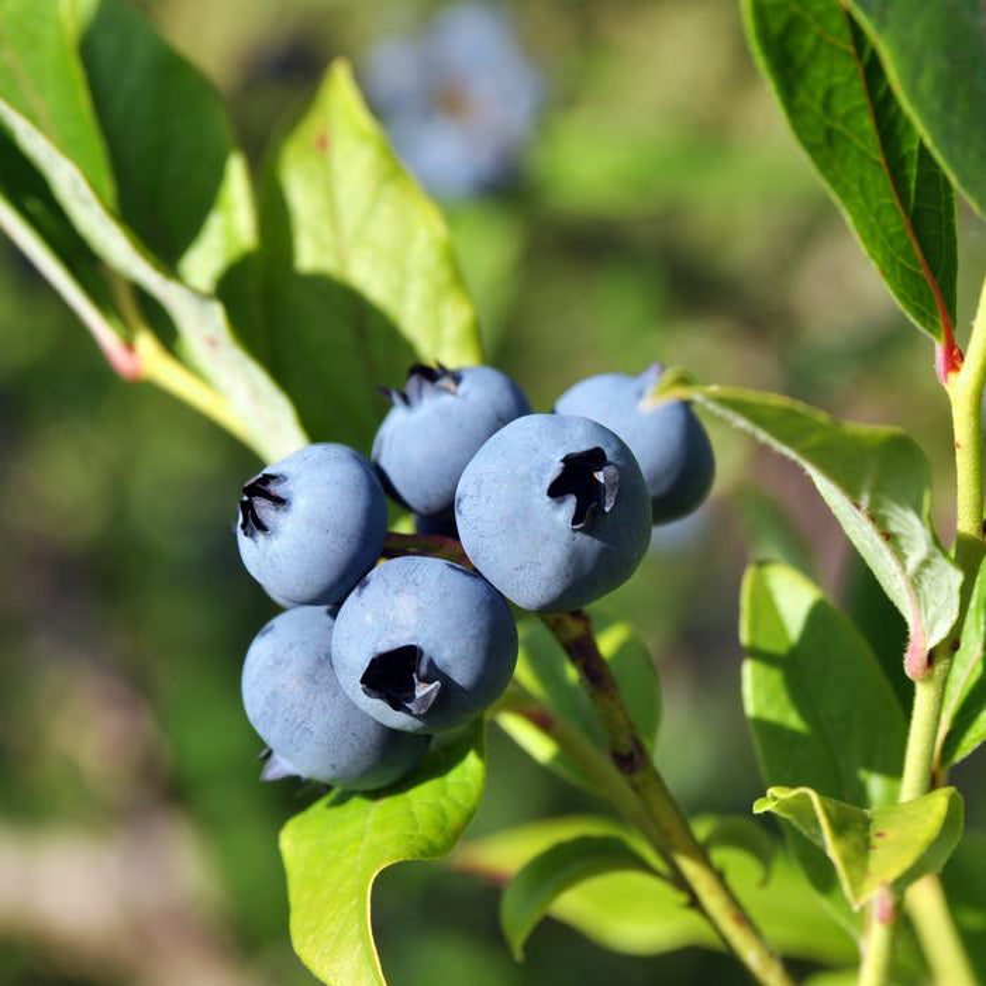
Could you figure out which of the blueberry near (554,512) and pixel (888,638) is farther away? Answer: Pixel (888,638)
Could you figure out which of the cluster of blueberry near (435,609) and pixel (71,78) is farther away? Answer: Pixel (71,78)
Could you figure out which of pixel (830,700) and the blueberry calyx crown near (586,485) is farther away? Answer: Pixel (830,700)
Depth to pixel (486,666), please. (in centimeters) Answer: 13.6 cm
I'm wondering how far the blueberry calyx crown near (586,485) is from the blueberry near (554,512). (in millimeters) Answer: 3 mm
